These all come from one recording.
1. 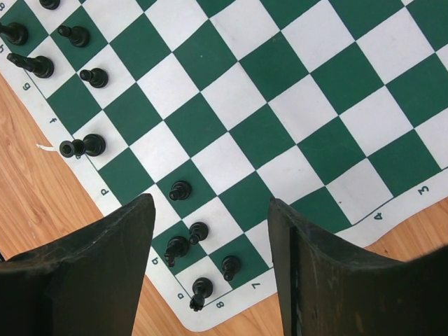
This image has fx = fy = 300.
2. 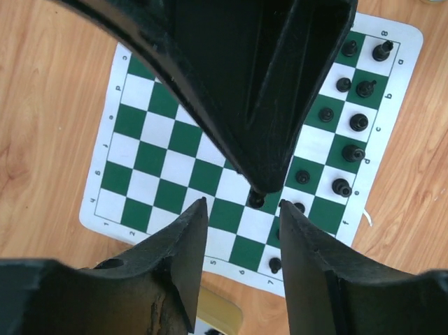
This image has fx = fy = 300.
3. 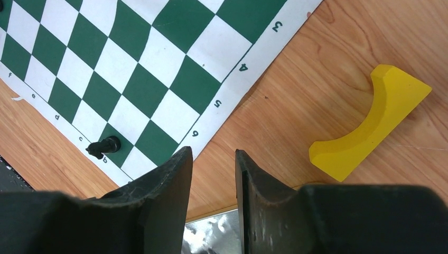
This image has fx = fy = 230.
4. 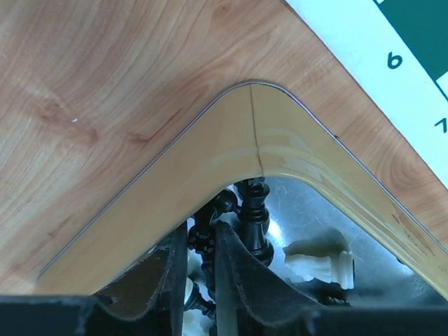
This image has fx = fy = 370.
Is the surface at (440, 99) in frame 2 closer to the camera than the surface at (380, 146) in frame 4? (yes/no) No
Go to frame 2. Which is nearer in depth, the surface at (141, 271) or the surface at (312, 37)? The surface at (141, 271)
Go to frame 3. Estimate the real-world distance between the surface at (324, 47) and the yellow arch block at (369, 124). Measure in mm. 60 millimeters
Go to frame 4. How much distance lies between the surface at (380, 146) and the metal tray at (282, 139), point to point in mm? 61 millimeters
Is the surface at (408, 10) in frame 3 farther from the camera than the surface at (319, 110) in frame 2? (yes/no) No
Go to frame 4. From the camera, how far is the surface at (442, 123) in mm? 151 millimeters
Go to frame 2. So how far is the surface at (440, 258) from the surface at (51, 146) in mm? 493 millimeters
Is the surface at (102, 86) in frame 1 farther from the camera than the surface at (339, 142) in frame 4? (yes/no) Yes
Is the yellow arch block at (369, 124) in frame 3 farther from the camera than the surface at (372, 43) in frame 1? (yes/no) No
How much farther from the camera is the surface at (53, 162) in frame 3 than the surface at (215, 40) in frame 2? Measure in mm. 189 millimeters
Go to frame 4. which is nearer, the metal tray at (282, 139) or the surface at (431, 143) The metal tray at (282, 139)
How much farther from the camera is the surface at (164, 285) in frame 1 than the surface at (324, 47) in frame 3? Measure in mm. 108 millimeters
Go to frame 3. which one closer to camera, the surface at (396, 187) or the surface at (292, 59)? The surface at (396, 187)
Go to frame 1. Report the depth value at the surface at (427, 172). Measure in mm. 216 millimeters
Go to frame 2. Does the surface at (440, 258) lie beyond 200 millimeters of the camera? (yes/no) Yes
